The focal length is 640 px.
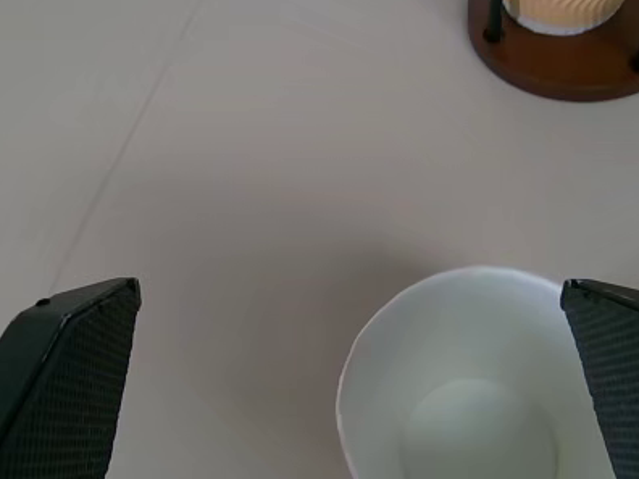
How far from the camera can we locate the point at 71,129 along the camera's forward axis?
33.0cm

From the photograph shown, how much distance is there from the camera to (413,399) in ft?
0.723

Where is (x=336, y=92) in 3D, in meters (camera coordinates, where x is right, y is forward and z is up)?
(0.008, 0.308, 0.070)

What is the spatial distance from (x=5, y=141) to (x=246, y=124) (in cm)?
13.7

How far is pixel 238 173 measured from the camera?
0.983 feet

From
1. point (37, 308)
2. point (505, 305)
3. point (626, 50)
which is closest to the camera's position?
point (37, 308)

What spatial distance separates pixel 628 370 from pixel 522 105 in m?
0.219

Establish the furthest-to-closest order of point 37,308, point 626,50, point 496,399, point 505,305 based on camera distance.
point 626,50 > point 496,399 > point 505,305 > point 37,308

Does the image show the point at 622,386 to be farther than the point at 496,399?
No

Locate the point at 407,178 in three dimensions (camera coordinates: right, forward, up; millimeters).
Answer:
(38, 282, 27)

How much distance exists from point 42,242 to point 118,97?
8.8cm

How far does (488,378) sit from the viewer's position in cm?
21.8

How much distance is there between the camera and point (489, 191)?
0.272m

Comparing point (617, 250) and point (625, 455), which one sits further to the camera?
point (617, 250)

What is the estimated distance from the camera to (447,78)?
0.299 metres

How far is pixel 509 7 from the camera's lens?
0.932 ft

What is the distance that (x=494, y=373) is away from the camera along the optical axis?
0.214 metres

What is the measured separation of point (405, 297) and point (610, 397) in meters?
0.074

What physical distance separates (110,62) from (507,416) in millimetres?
270

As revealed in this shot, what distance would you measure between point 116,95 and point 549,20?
21.4cm

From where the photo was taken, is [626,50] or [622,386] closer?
[622,386]

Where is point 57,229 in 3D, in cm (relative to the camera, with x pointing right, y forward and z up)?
(-12.9, 30.5, 0.5)

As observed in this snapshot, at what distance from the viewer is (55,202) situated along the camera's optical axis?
31.2cm
